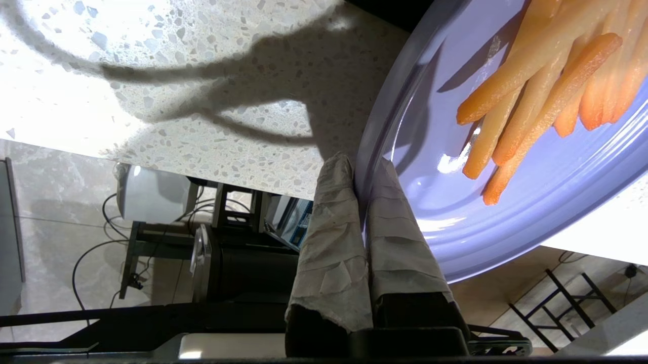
the spot at pixel <148, 319> distance from lens - 13 inches.
the spot at pixel <127, 200>/the spot at pixel <171, 232> farther from lens - The spot at pixel <171, 232>.
closer: the spot at pixel <531, 206> or the spot at pixel <58, 104> - The spot at pixel <58, 104>.
lens-to-spot at pixel <547, 189> distance - 9 inches.
true distance the spot at pixel <531, 206> to the spot at pixel <171, 232> - 52 inches.
estimated depth of the spot at pixel <248, 20> - 5 inches.
